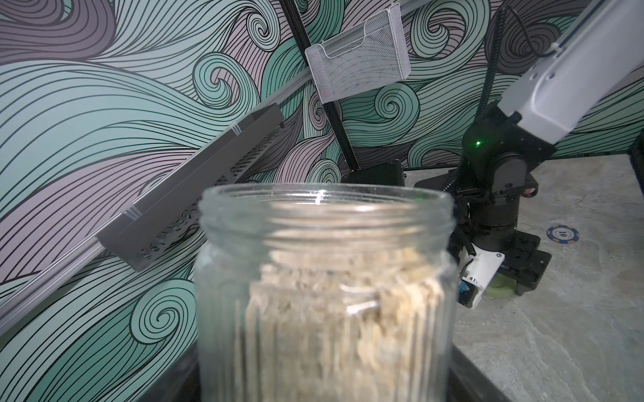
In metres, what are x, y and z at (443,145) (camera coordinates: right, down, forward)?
(0.410, -0.183, 0.737)

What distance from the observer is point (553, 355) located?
0.321 m

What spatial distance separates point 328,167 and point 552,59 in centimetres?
67.9

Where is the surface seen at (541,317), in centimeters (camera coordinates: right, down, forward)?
(35.2, 16.5, 35.4)

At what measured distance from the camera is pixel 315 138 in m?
0.820

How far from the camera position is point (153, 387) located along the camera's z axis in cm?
5.8

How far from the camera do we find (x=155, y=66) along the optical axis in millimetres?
464

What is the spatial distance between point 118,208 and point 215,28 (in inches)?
17.54

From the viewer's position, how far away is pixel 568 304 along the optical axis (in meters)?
0.351

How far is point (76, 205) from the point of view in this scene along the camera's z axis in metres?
0.392

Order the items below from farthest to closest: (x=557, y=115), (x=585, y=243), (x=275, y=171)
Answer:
(x=275, y=171) → (x=585, y=243) → (x=557, y=115)

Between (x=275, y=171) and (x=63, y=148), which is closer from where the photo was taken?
(x=63, y=148)

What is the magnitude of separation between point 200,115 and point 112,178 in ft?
0.705

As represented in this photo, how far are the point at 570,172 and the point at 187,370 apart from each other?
29.58 inches

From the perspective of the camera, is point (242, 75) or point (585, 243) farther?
point (242, 75)

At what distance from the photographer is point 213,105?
55.3 centimetres

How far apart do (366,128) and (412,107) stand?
0.175 meters

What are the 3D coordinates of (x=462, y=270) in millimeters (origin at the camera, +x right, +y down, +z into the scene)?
(224, 94, 349)

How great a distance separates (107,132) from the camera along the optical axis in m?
0.416

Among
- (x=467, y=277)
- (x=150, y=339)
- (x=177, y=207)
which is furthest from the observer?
(x=150, y=339)

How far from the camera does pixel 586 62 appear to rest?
20.3 centimetres

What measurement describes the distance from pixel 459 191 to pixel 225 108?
0.548 meters

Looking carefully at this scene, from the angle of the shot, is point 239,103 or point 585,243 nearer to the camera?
point 585,243
